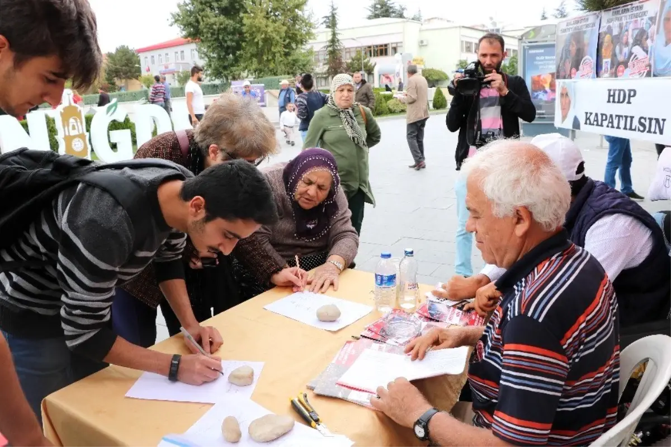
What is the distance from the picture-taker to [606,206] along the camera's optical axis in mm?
1837

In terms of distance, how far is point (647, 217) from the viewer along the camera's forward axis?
1.80m

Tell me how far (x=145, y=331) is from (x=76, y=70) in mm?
1294

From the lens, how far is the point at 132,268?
1462 mm

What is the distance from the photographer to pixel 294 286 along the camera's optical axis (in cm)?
222

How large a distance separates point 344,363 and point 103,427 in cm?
70

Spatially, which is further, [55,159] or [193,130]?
[193,130]

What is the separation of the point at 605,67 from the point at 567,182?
4365 mm

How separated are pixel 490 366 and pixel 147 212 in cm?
103

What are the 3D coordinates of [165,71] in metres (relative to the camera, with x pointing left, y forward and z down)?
(18.73, 53.81, -16.73)

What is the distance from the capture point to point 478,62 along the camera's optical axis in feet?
11.7

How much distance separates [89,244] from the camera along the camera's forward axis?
1251 mm

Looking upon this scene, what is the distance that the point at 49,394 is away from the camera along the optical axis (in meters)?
1.54

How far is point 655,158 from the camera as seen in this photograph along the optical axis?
8.02 m

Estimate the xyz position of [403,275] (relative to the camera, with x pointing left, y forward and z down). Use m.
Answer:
(-0.29, 2.07, 0.22)

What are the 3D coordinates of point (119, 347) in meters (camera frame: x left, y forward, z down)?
(0.62, 1.40, 0.36)

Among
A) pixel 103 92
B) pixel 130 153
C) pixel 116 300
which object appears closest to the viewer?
pixel 116 300

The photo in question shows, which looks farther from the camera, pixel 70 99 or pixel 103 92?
pixel 103 92

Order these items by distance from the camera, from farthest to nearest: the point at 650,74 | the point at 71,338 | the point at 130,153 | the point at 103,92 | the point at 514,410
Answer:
the point at 103,92 > the point at 130,153 > the point at 650,74 > the point at 71,338 > the point at 514,410

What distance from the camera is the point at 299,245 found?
2539 millimetres

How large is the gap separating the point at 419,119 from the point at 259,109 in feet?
21.2

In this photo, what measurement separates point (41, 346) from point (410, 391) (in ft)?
3.72
